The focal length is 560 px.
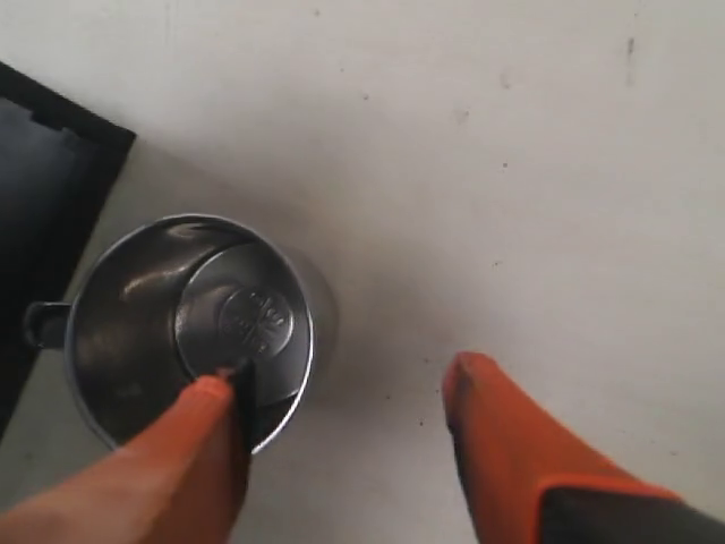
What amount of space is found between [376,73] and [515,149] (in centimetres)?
7.3

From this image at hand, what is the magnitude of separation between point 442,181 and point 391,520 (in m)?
0.150

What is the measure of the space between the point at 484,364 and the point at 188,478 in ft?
0.194

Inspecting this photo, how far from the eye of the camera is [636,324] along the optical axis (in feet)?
0.788

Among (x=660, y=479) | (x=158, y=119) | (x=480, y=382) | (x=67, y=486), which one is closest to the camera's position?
(x=67, y=486)

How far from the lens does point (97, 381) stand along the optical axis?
195 millimetres

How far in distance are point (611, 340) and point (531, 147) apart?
0.297 feet

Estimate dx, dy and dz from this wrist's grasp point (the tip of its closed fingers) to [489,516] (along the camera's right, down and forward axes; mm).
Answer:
(22, 13, -25)

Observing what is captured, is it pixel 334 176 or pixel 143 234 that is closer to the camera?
pixel 143 234

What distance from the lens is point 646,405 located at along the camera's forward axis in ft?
0.777

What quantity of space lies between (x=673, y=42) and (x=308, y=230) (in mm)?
183

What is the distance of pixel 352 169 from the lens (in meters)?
0.258

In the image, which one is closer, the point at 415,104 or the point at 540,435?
the point at 540,435

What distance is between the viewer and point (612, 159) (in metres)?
0.248

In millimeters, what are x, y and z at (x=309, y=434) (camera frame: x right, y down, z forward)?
(-23, 82, 249)

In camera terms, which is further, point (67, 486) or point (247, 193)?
point (247, 193)

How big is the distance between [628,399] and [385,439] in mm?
104

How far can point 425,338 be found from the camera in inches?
9.76

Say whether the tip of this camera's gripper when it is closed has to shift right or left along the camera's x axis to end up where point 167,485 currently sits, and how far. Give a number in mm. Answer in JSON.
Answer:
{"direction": "left", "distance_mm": 23}

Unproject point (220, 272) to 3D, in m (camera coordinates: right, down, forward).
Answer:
(-0.065, 0.011, 0.257)

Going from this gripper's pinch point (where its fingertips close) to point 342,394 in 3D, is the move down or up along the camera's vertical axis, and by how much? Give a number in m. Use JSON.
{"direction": "down", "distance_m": 0.033}

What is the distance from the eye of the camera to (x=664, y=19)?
252mm

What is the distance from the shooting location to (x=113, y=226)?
0.869ft

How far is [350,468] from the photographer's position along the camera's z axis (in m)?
0.246

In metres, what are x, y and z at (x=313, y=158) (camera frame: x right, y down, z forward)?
(-0.022, -0.042, 0.260)

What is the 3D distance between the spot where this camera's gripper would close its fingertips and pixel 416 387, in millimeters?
132

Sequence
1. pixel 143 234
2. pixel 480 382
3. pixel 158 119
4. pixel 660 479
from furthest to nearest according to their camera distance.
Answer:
pixel 158 119 → pixel 660 479 → pixel 143 234 → pixel 480 382
